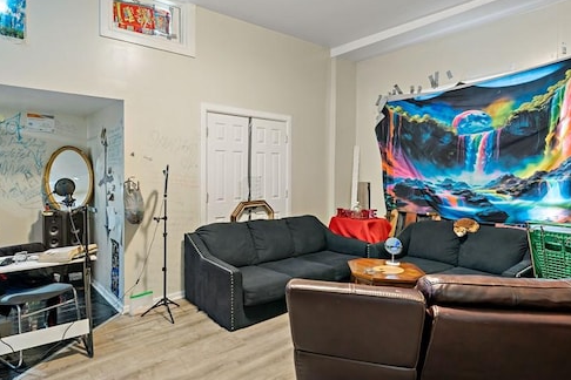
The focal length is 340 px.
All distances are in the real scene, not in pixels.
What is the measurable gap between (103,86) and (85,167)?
59.1 inches

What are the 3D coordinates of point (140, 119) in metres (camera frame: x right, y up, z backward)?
(-1.48, 0.72, -3.37)

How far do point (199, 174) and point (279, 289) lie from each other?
5.10 ft

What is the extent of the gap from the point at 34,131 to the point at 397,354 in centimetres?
433

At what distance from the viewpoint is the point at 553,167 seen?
12.2ft

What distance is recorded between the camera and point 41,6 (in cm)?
273

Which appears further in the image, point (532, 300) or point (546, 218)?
point (546, 218)

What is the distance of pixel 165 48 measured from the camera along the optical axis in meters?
3.52

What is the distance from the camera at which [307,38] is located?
4.75 m

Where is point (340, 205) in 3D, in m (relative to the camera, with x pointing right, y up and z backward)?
(0.82, -0.24, -5.42)

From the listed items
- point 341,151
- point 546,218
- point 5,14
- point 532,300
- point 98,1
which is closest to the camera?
point 532,300

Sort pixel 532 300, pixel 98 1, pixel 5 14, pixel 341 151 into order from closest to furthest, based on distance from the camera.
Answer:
pixel 532 300, pixel 5 14, pixel 98 1, pixel 341 151

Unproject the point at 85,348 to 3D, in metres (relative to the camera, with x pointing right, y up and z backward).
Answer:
(-1.60, -1.27, -2.65)

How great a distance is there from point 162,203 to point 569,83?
13.9 ft

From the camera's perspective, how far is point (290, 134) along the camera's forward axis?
15.7ft

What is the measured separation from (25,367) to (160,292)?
1369mm

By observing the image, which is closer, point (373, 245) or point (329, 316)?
point (329, 316)

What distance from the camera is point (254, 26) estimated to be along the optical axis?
4273 millimetres

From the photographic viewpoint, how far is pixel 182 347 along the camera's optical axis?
109 inches

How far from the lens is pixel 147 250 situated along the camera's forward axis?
3524 millimetres

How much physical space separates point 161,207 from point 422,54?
392 centimetres

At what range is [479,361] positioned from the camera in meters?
1.52
